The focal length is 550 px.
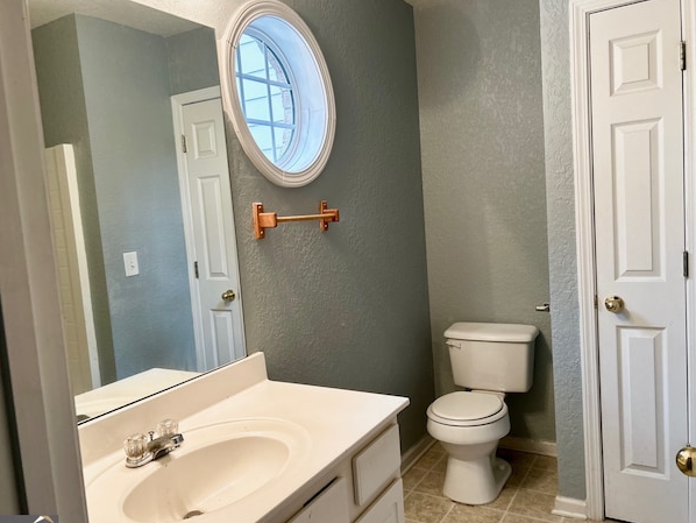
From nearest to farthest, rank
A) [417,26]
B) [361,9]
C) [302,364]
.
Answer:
[302,364], [361,9], [417,26]

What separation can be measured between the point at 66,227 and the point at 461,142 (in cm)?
212

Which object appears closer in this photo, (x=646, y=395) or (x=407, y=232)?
(x=646, y=395)

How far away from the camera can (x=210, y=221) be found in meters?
1.66

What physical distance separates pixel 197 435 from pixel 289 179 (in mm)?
916

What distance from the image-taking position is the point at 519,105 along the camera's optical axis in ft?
8.95

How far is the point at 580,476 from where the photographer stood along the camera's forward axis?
89.3 inches

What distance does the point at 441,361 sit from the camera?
10.2 feet

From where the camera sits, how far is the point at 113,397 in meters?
1.37

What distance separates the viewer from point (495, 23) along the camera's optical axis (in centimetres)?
273

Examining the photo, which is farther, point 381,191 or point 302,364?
point 381,191

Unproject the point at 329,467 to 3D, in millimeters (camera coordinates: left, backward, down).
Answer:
(39, -1179, 442)

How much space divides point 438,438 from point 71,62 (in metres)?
2.00

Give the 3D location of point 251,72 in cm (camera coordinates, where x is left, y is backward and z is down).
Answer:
(32, -185, -63)

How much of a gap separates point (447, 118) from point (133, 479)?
7.66ft

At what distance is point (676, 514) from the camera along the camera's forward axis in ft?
6.91

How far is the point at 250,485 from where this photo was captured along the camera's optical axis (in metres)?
1.33

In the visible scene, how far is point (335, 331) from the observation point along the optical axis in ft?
7.26

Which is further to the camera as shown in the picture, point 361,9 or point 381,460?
point 361,9

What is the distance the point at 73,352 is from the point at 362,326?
4.34ft

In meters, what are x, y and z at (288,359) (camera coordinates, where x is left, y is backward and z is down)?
(0.21, -1.96, 0.35)

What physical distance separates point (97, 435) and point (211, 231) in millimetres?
648

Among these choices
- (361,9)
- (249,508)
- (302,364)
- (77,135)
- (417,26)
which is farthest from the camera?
(417,26)
